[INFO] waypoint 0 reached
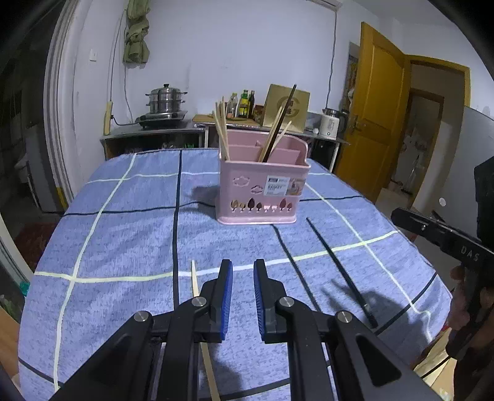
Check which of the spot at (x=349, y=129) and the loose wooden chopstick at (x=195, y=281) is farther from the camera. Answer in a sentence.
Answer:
The spot at (x=349, y=129) is deeper.
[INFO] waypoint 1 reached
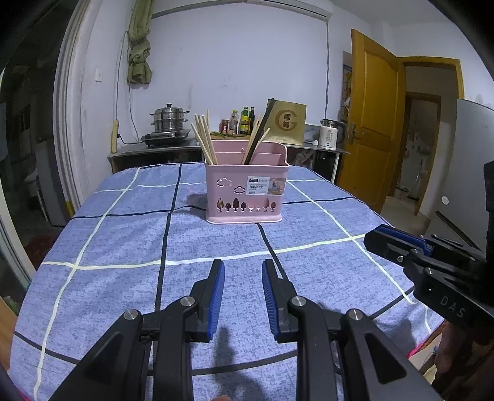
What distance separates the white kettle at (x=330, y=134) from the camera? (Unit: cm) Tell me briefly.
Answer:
Looks like 124.3 cm.
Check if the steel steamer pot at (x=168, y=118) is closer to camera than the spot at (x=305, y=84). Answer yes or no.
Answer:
yes
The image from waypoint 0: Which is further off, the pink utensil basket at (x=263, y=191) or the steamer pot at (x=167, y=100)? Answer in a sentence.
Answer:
The steamer pot is further away.
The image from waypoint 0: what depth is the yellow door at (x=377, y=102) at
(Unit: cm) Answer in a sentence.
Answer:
I'd estimate 115.9 cm.
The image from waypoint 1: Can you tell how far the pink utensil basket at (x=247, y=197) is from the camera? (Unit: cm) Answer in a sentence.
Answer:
Its depth is about 33.4 cm.
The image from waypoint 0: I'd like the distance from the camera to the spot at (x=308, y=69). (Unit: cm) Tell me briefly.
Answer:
Somewhere near 127.7 cm.
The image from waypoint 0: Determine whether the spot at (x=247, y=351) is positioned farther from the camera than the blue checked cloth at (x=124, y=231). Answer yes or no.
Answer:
no
